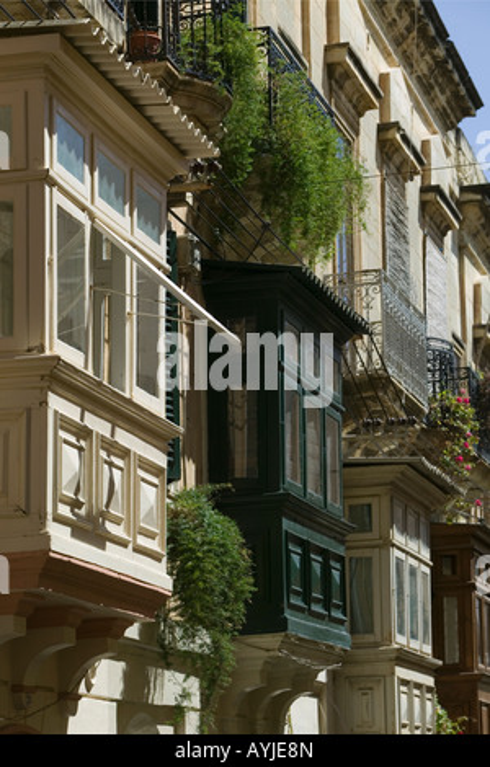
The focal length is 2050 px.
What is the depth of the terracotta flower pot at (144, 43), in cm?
2068.8
